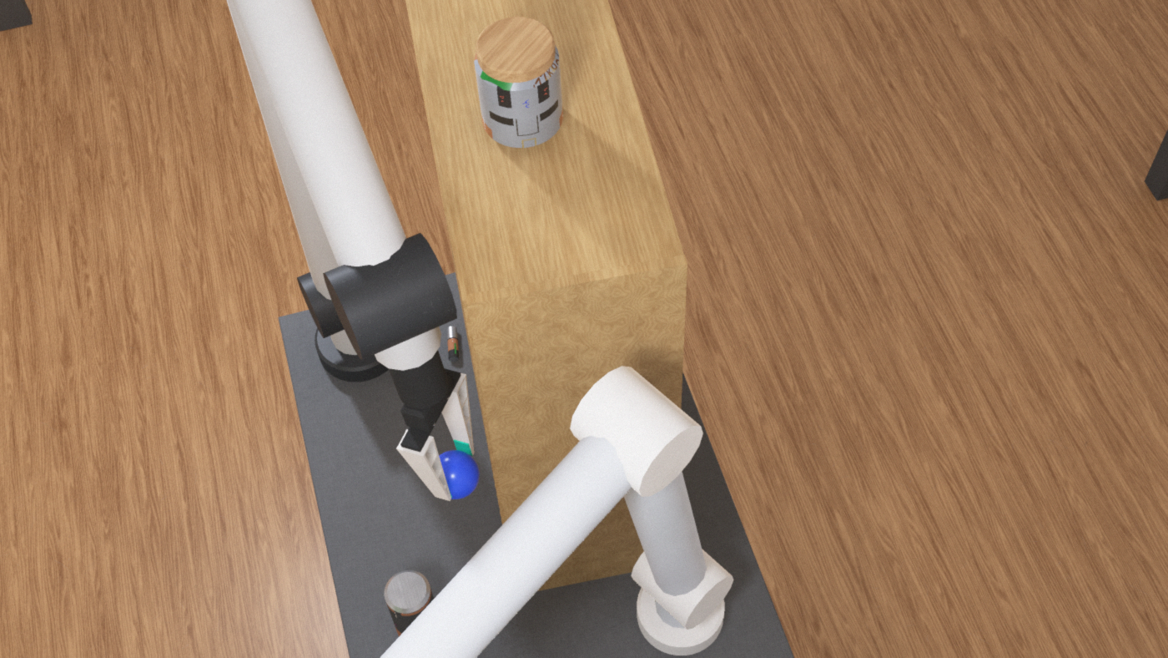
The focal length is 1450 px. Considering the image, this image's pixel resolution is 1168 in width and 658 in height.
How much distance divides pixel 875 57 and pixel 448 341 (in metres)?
1.844

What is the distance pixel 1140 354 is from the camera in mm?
2986

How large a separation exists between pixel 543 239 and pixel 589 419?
0.168 m

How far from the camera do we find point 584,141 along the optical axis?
1.369 meters

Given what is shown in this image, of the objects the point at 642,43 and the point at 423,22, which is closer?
the point at 423,22

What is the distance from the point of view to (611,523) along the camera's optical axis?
168.5 cm

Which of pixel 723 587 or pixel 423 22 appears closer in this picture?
pixel 423 22

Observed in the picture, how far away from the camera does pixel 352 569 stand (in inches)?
71.75

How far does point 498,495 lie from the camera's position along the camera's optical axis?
5.195 feet

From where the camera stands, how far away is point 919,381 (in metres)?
2.968

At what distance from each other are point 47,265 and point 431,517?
67.52 inches

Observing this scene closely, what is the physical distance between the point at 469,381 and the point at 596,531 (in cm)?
36.5

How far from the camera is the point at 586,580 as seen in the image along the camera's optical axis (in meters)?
1.802

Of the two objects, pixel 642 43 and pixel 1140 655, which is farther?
pixel 642 43

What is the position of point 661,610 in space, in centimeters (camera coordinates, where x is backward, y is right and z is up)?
(-171.6, 9.1, -33.2)

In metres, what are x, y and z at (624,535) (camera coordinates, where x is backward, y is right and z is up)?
(-1.717, 0.048, -0.244)

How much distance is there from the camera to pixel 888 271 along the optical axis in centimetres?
312.2
